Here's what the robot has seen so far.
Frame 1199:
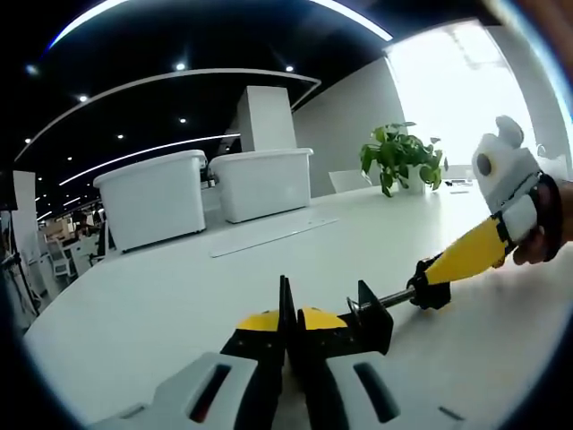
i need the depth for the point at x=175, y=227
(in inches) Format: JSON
{"estimate_in": 22.2}
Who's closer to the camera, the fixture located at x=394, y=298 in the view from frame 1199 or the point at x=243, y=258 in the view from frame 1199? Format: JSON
{"estimate": "fixture located at x=394, y=298 in the view from frame 1199"}
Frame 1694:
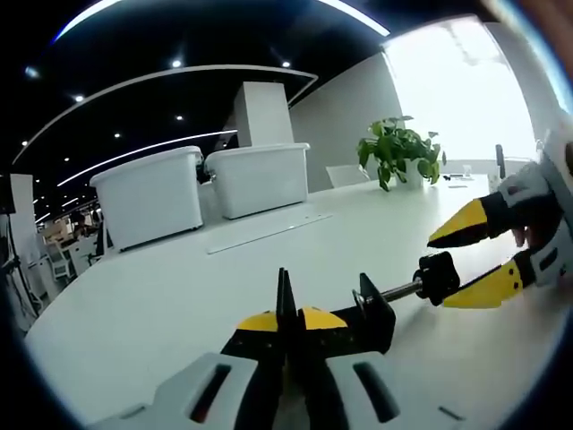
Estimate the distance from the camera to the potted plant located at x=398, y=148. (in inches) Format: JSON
{"estimate_in": 24.8}
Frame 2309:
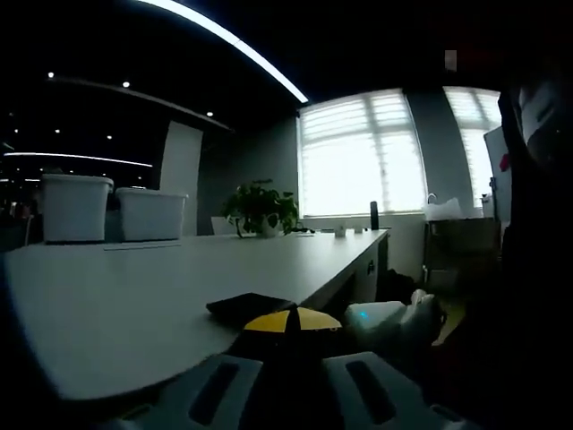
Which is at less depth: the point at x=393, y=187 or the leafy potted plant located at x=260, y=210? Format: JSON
{"estimate": "leafy potted plant located at x=260, y=210"}
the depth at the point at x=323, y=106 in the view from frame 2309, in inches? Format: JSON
{"estimate_in": 101.6}
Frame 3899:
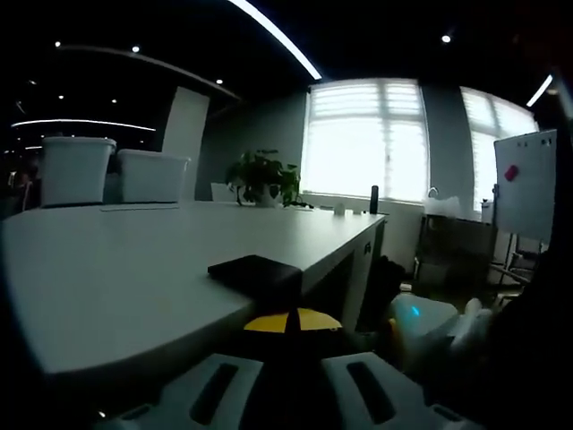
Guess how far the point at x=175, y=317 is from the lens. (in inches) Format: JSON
{"estimate_in": 2.6}
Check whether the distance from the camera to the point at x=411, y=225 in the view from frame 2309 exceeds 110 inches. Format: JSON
{"estimate": false}
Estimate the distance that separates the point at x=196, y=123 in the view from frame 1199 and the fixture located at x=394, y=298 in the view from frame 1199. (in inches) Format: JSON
{"estimate_in": 187.3}
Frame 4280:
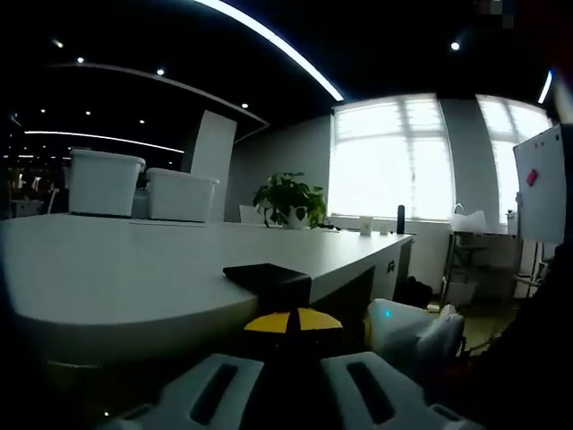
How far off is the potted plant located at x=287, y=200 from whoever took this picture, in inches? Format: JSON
{"estimate_in": 39.8}
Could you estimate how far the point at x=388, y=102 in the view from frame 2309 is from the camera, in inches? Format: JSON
{"estimate_in": 81.5}
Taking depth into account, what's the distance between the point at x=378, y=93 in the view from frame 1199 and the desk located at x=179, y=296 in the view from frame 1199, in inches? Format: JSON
{"estimate_in": 121.6}
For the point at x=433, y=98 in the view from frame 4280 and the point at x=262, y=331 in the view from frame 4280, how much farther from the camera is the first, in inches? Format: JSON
{"estimate_in": 63.0}
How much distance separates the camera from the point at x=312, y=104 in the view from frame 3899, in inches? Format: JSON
{"estimate_in": 99.9}
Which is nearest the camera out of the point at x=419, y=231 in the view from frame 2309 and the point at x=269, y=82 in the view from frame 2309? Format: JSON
{"estimate": "point at x=419, y=231 in the view from frame 2309"}
